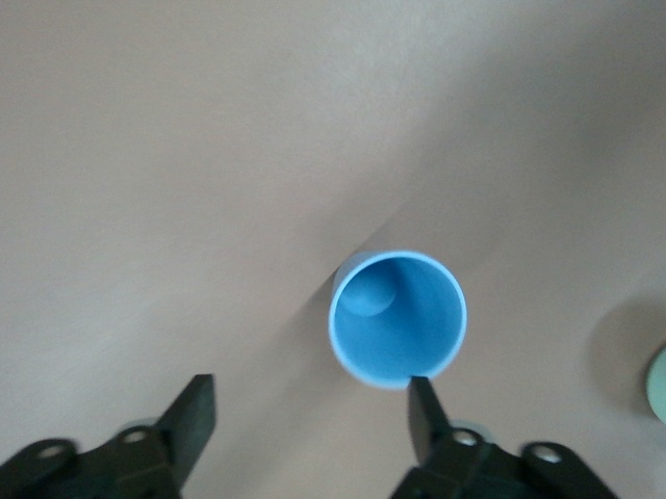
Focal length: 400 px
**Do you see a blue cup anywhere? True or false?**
True

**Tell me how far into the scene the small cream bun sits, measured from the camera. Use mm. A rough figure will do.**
The camera can't see the small cream bun from here.

